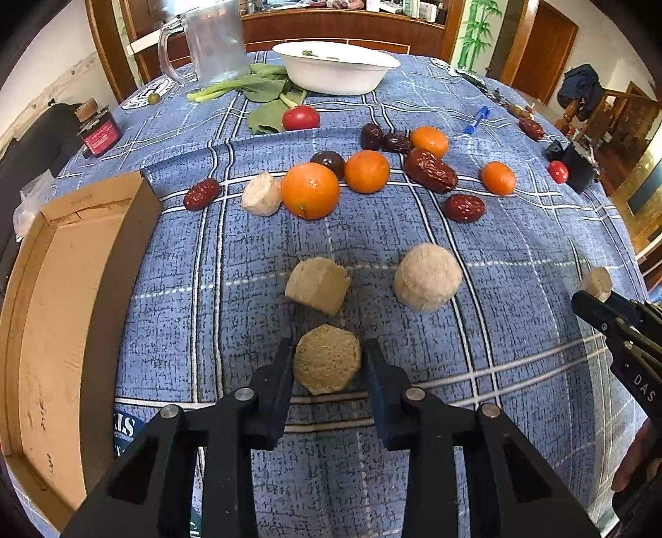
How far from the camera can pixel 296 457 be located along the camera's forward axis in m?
0.102

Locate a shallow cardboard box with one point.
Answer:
(62,298)

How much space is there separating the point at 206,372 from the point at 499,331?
174 mm

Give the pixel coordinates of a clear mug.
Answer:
(207, 42)

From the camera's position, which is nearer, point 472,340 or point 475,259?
point 472,340

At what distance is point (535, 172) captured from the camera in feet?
0.618

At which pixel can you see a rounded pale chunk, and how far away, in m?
[426,275], 0.116 m

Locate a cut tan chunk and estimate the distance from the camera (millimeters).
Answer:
(317,284), 117 millimeters

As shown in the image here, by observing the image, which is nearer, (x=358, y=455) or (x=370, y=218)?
(x=358, y=455)

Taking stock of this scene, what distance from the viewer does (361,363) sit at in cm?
10.9

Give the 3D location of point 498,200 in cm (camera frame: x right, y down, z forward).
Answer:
(14.9, -6.9, 18.2)

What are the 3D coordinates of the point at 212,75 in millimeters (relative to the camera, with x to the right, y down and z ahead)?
(-162, -280, 239)

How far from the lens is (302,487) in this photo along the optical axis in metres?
0.095

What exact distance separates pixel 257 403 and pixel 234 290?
8.1 cm

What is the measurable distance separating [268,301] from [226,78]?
1.081 feet

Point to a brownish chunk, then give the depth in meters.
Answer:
(327, 358), 0.104 meters

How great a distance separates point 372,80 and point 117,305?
318 millimetres

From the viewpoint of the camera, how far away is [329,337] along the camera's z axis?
0.108 metres

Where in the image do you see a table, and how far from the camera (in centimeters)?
[517,257], 15.7 centimeters

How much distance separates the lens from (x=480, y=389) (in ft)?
0.384

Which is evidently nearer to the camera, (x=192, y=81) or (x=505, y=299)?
(x=505, y=299)

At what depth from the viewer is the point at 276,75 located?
257mm

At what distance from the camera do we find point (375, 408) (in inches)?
3.34
